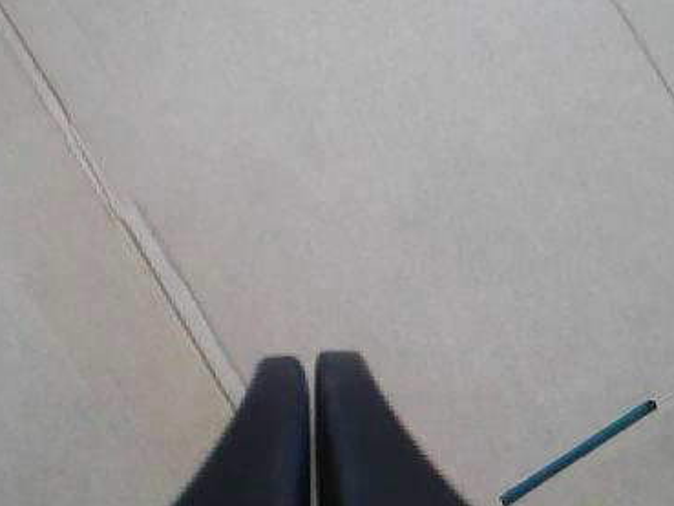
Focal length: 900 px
the spot at (472, 395) distance from lens	30cm
which nearer the spot at (351, 481) or the spot at (643, 276)	the spot at (351, 481)
the spot at (205, 302) distance to camera	29cm
